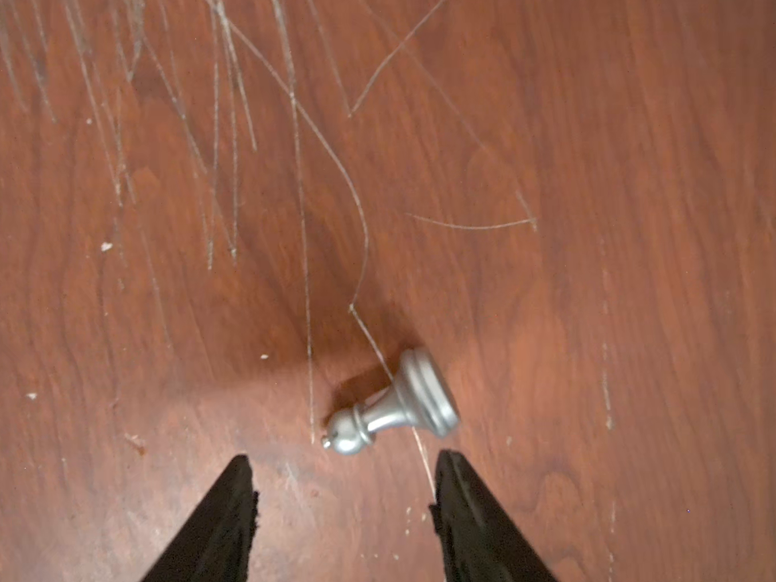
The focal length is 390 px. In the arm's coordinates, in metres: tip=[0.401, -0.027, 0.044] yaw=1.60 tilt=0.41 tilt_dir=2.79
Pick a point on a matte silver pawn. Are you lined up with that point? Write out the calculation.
Matte silver pawn: at (417, 402)
Where the gripper would land: (340, 424)
Error right in the picture: about 0.024 m
Error up in the picture: about 0.006 m
Picture right, in the arm's axes = (cos(yaw), sin(yaw)) = (cos(1.60), sin(1.60)) = (-0.029, 1.000)
Picture up, in the arm's axes = (-sin(yaw), cos(yaw)) = (-1.000, -0.029)
Move = error right * picture right + error up * picture up = 0.024 * (-0.029, 1.000) + 0.006 * (-1.000, -0.029) = (-0.007, 0.024) m
Goal = tip + move = (0.401, -0.027) + (-0.007, 0.024) = (0.394, -0.003) m
Length of the move = sqrt((-0.007)^2 + 0.024^2) = 0.025 m
Lined up (within 0.02 m)? 0.025 >= 0.02, so no
